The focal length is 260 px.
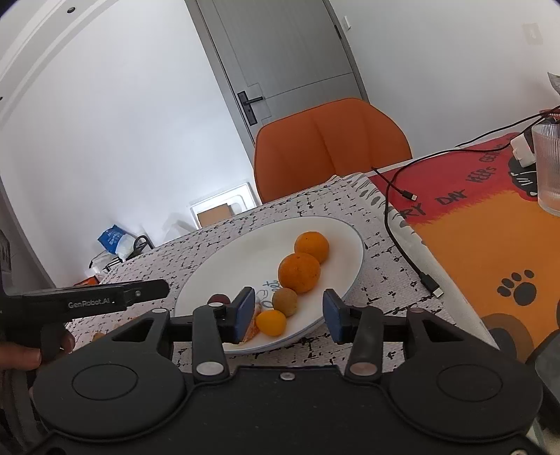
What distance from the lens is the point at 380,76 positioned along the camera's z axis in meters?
1.209

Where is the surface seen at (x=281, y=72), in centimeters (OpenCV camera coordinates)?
(-3.5, -101.3, 145.5)

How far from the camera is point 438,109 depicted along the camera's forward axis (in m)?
0.838

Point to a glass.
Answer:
[550, 168]

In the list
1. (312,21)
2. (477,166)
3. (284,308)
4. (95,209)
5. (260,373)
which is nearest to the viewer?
(260,373)

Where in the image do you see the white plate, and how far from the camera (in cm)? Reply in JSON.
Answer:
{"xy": [217, 266], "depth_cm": 32.3}

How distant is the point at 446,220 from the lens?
0.938 ft

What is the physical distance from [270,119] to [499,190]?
1.518 meters

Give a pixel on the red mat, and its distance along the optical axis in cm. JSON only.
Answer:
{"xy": [490, 238], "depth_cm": 22.4}

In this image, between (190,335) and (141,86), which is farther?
(141,86)

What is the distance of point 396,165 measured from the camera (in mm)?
508

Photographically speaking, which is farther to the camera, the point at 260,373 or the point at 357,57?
the point at 357,57

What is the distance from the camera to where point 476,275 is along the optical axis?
195 millimetres

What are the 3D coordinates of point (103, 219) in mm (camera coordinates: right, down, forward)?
(-1565, -96, 1820)

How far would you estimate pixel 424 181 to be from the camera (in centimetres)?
40.0

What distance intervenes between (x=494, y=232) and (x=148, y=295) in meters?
0.358

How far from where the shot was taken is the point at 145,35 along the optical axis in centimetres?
124.9

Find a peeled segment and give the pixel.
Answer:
[254, 326]

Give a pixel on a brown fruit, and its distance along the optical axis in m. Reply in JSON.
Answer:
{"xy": [285, 301], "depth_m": 0.228}

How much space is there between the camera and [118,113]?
4.868 feet

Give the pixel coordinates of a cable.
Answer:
(430, 284)

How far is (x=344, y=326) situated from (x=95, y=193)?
7.584 feet

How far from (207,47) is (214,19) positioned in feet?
0.716
